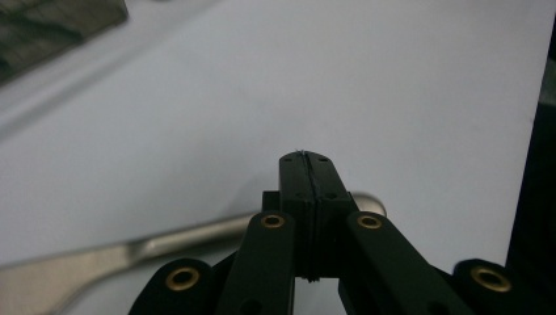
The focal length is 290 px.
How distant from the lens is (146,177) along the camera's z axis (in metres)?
0.14

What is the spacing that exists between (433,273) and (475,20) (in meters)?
0.29

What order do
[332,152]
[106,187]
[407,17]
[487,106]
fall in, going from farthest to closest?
[407,17]
[487,106]
[332,152]
[106,187]

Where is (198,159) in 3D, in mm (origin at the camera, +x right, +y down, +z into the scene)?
(-41, 1, 147)

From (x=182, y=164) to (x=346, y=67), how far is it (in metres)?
0.13

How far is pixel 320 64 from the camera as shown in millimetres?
196

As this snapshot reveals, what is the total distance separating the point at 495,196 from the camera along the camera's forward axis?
6.17 inches

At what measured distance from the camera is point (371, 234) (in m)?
0.07

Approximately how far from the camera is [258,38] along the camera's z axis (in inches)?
7.97

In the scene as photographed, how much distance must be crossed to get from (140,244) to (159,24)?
6.04 inches

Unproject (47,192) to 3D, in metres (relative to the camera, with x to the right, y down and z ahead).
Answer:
(-0.105, 0.016, 0.129)

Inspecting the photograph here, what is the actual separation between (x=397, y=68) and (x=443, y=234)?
12.0 centimetres

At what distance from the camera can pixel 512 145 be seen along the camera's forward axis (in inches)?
7.04

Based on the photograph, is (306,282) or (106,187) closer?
(306,282)

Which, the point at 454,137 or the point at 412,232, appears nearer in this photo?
the point at 412,232

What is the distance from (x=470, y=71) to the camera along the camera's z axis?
213 millimetres

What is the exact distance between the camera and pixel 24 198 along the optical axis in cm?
12.6
